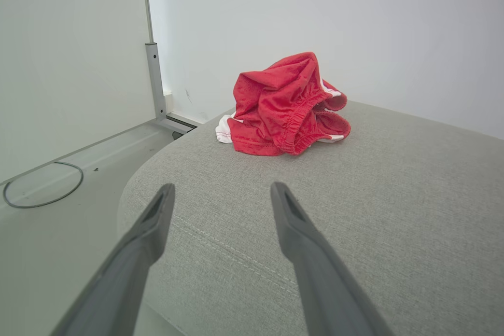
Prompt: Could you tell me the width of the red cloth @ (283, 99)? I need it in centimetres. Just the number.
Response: 15.6

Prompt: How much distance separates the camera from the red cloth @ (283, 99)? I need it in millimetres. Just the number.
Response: 285

